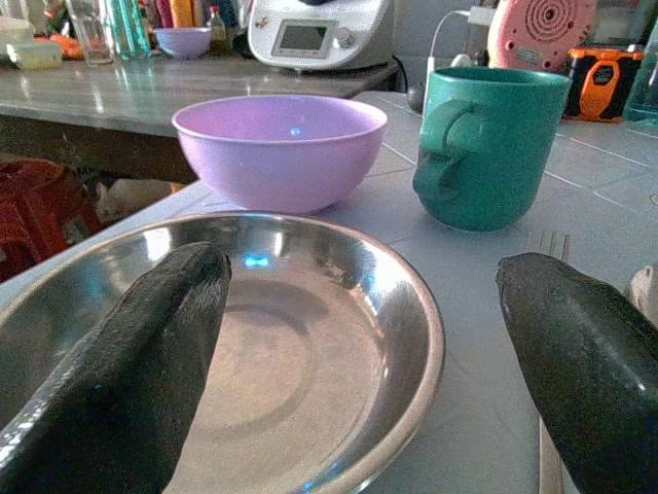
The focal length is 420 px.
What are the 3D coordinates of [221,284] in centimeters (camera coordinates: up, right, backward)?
(-1.0, -2.5, -9.4)

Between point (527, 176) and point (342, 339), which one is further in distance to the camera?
point (527, 176)

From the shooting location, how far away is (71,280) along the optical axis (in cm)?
17.4

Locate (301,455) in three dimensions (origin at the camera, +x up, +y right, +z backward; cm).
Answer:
(-7.1, -1.0, -13.5)

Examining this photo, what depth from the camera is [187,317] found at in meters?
0.073

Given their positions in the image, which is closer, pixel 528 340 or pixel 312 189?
pixel 528 340

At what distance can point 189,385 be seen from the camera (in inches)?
2.96

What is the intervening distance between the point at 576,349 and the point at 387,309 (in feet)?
0.367

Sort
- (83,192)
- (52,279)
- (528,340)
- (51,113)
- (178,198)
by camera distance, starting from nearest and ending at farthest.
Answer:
(528,340)
(52,279)
(178,198)
(51,113)
(83,192)

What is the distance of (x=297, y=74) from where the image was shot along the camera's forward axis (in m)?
0.832

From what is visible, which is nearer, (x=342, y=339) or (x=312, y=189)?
(x=342, y=339)

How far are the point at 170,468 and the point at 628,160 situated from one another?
0.493 m

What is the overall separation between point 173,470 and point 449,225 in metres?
0.239

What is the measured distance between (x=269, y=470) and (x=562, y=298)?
0.104 meters

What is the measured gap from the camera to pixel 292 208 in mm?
264

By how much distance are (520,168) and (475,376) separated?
13.4cm

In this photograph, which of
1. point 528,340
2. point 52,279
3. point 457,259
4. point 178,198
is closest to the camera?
point 528,340

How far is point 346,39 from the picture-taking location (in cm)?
77.3

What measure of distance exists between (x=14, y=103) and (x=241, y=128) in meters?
0.493

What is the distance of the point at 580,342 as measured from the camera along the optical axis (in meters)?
0.068

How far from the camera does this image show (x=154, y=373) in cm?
6.2

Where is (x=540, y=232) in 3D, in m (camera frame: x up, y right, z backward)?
(0.005, 0.140, -0.277)

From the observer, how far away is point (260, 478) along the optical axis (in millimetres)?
128
